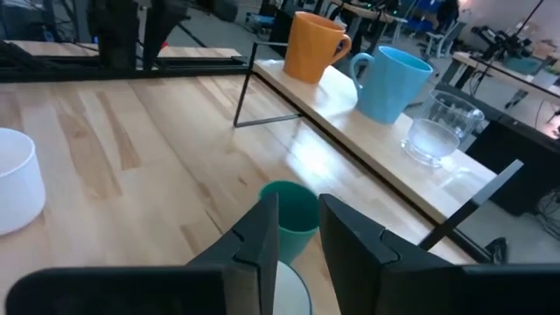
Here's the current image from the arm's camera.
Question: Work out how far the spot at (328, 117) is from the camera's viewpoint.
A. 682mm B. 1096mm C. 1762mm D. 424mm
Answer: D.

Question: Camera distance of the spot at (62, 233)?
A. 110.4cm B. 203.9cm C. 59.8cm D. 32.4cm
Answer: D.

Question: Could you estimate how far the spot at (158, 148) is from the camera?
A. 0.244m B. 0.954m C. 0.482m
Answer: C.

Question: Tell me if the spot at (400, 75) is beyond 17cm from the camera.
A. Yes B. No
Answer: A.

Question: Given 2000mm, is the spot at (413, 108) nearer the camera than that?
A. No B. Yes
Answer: A.

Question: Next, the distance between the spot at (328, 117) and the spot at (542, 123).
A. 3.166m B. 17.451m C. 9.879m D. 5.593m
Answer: A.

